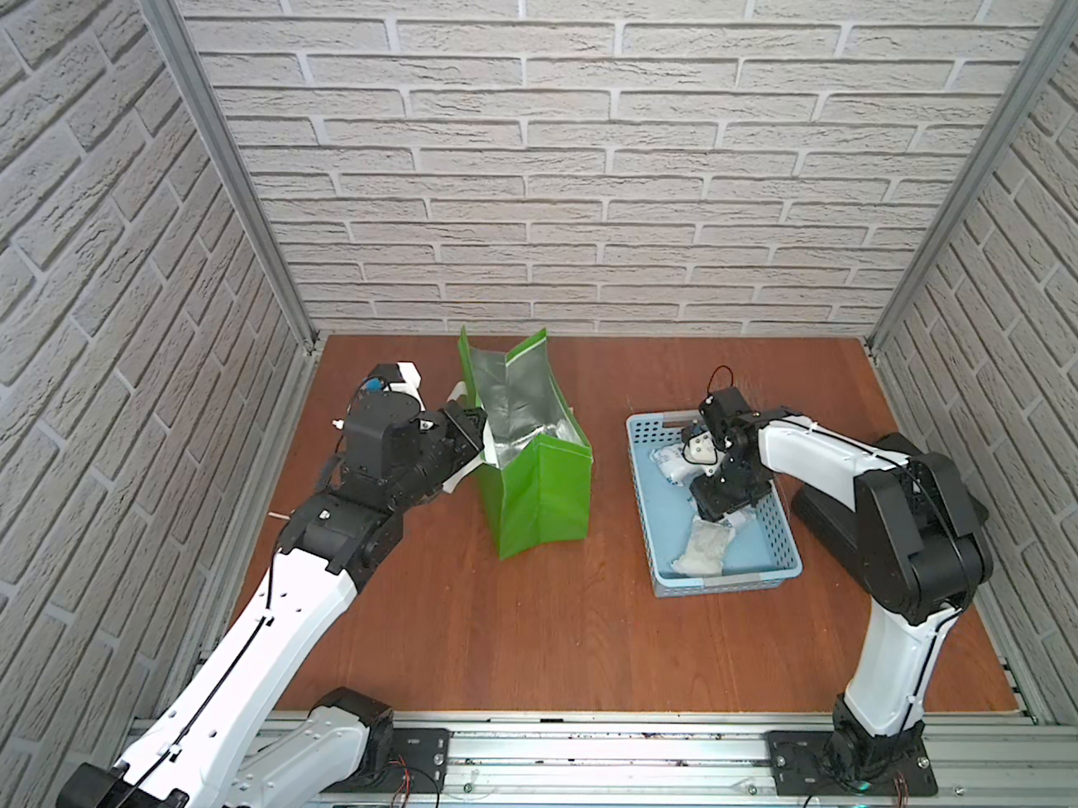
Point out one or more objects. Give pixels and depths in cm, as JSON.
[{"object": "aluminium base rail", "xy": [566, 785], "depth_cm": 75.7}]
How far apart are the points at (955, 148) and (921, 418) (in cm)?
47.5
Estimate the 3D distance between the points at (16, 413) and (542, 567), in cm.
66.1
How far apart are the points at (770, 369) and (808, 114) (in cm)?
46.9
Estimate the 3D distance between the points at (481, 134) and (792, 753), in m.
0.973
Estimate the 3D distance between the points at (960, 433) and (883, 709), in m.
0.586
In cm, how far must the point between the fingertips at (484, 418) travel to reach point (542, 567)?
31.1
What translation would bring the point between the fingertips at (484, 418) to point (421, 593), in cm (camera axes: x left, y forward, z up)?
11.4, 15.2, -26.9
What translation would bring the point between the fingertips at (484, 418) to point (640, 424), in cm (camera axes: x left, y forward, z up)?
-22.8, 26.0, -2.1
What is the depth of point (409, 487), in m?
0.591
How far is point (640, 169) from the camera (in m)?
0.985
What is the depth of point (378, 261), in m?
1.129
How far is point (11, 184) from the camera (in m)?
0.581
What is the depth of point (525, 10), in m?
0.802
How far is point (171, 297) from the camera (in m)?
0.836
